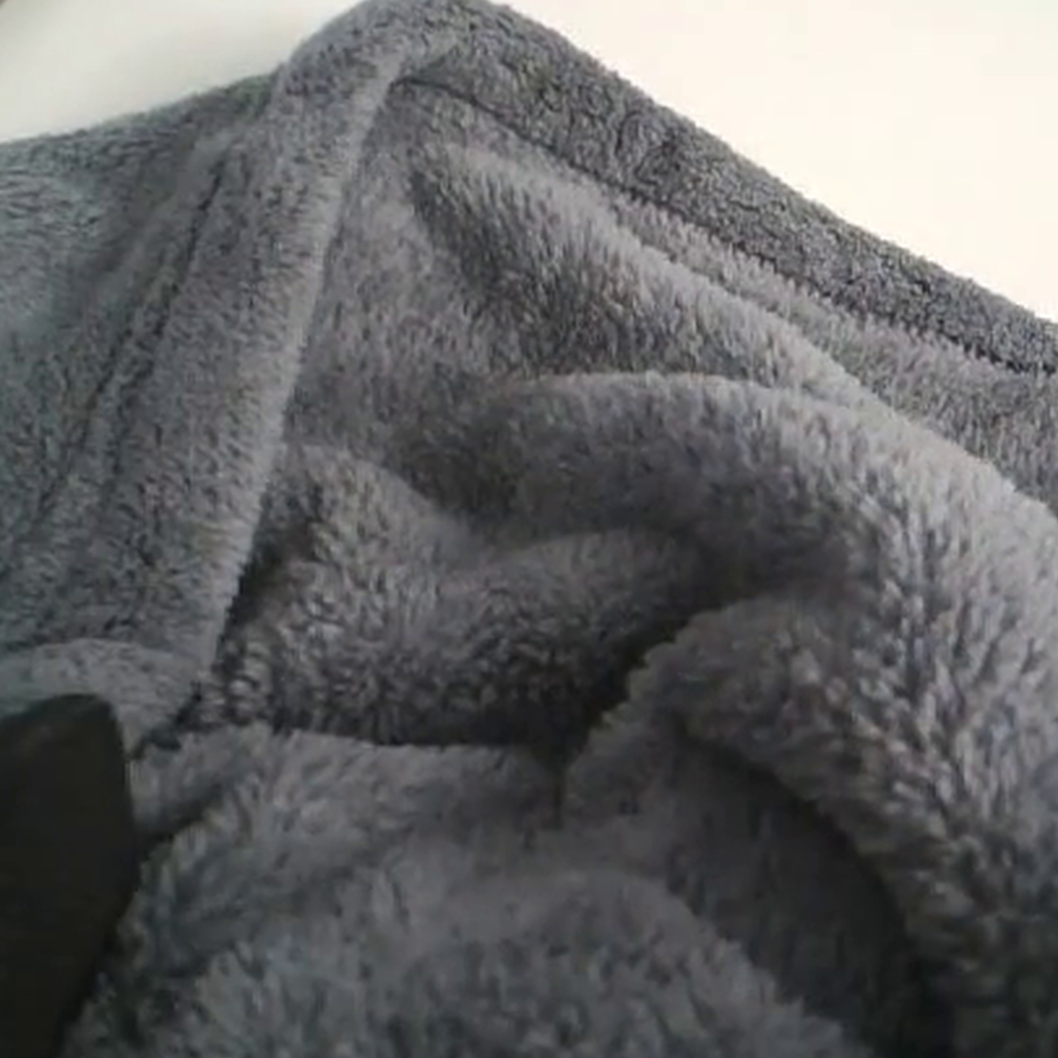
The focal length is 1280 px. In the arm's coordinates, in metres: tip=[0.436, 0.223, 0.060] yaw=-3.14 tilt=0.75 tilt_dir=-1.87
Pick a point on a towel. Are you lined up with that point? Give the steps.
Towel: pixel (668, 582)
Spot straight below the gripper: (655, 862)
Error right in the picture: about 0.008 m
Error up in the picture: about 0.034 m
Picture right, in the arm's axes = (cos(yaw), sin(yaw)) = (cos(-3.14), sin(-3.14)) = (-1.000, -0.002)
Picture up, in the arm's axes = (-sin(yaw), cos(yaw)) = (0.002, -1.000)
Move = error right * picture right + error up * picture up = 0.008 * (-1.000, -0.002) + 0.034 * (0.002, -1.000) = (-0.008, -0.034) m
Target = tip + move = (0.436, 0.223) + (-0.008, -0.034) = (0.428, 0.189) m
Length of the move = sqrt((-0.008)^2 + (-0.034)^2) = 0.035 m
Lined up (within 0.02 m)? 0.035 >= 0.02, so no
